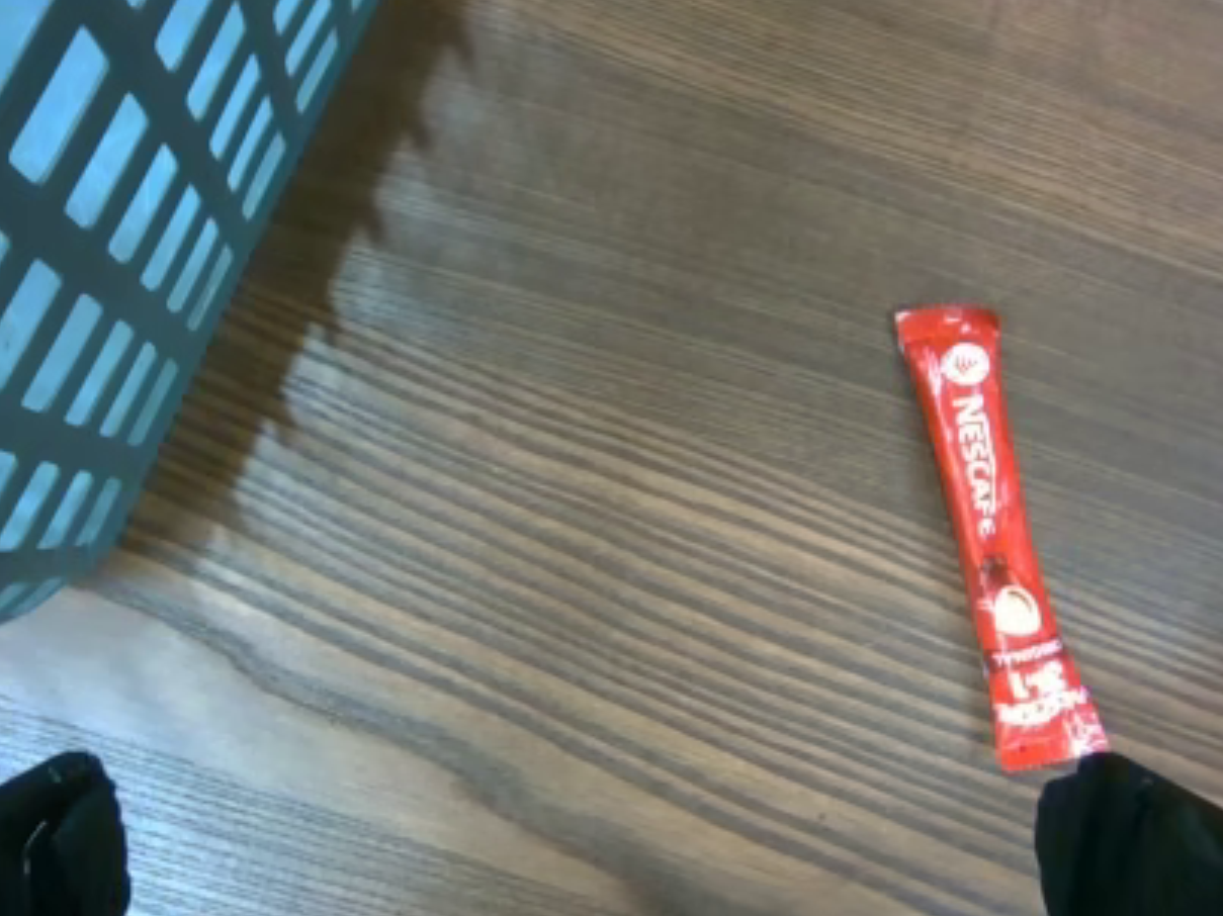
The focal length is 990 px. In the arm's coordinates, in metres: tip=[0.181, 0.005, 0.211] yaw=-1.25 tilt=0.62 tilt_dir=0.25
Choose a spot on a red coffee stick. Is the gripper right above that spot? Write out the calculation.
Red coffee stick: at (1051, 729)
Spot straight below the gripper: (559, 672)
Error right in the image ≈ 0.159 m
Error up in the image ≈ -0.017 m
Image right, in the arm's axes = (cos(yaw), sin(yaw)) = (cos(-1.25), sin(-1.25)) = (0.315, -0.949)
Image up, in the arm's axes = (-sin(yaw), cos(yaw)) = (0.949, 0.315)
Move = error right × image right + error up × image up = 0.159 × (0.315, -0.949) + (-0.017) × (0.949, 0.315) = (0.034, -0.156) m
Target = tip + move = (0.181, 0.005) + (0.034, -0.156) = (0.215, -0.151) m
Distance to move = √(0.034² + (-0.156)²) = 0.160 m
Lined up (within 0.02 m)? 0.160 ≥ 0.02, so no
